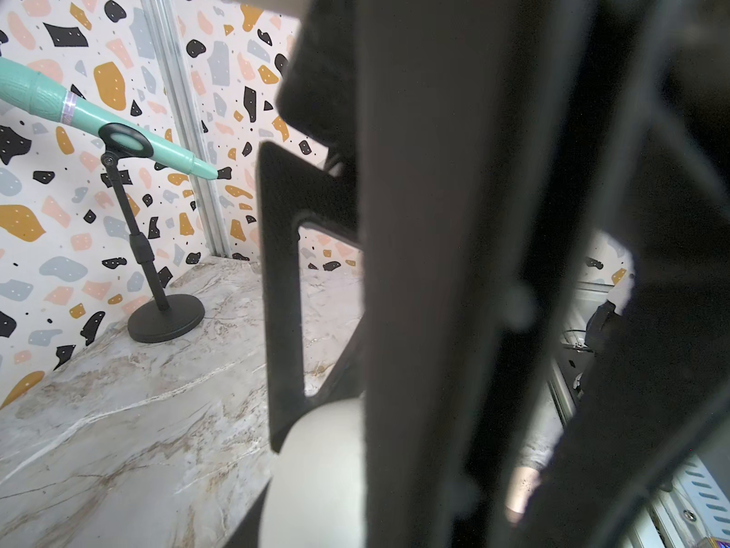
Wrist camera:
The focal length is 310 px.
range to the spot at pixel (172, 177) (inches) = 26
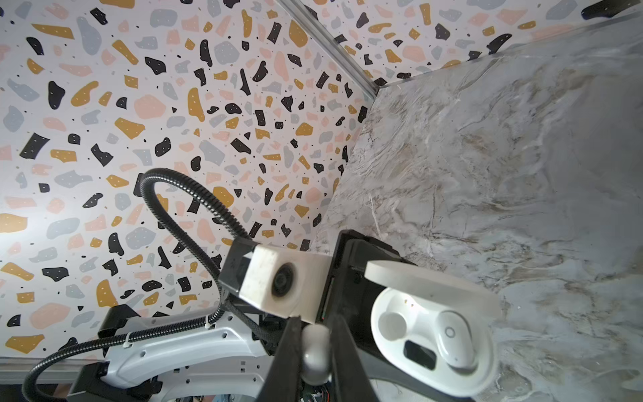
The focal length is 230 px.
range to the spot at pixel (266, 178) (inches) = 28
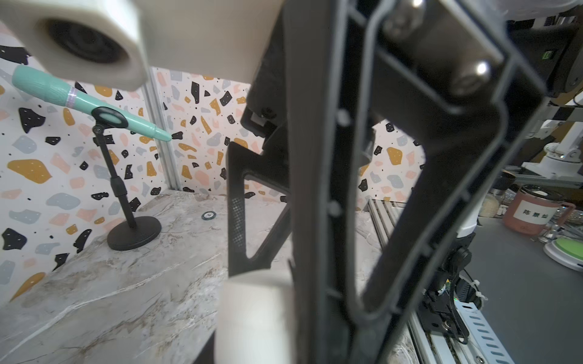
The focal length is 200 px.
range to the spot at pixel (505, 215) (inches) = 24
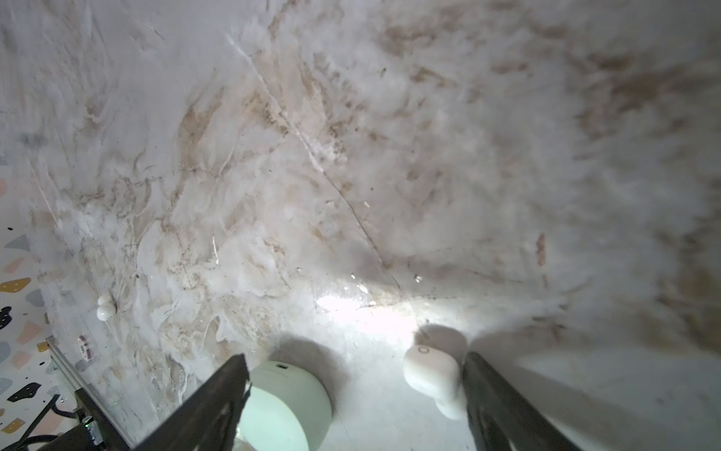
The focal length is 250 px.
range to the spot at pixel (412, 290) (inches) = 4
